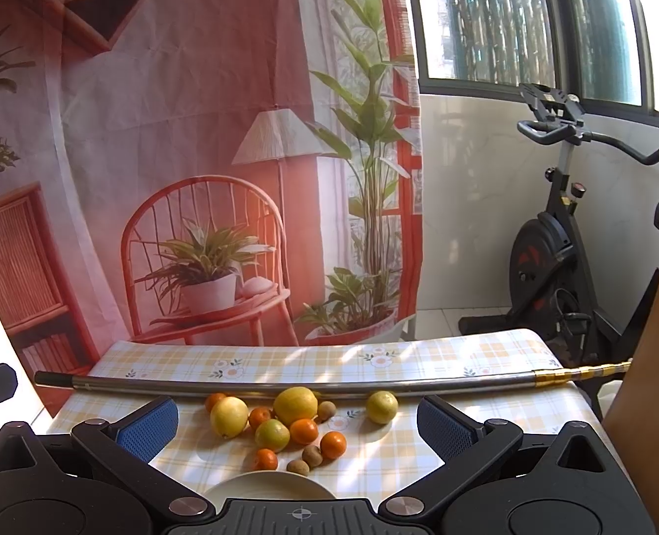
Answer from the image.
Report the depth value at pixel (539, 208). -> Around 1.462 m.
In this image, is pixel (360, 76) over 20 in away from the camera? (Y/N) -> Y.
